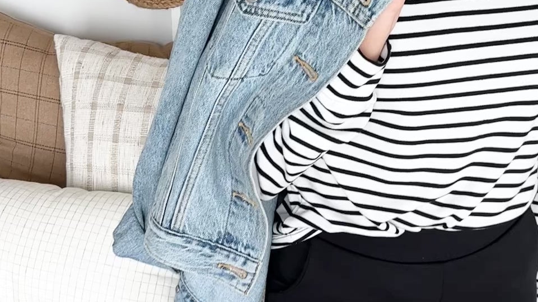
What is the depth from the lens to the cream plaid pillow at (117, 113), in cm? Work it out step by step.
Edges: (110, 44), (110, 191)
Physical span parallel to the image plane ≈ 26.4 cm
Span in the image = 191 − 44 = 147 px
Focal length ≈ 950 px
Distance = focal length × physical span ÷ span in the image = 950 × 26.4 ÷ 147 = 170.6 cm
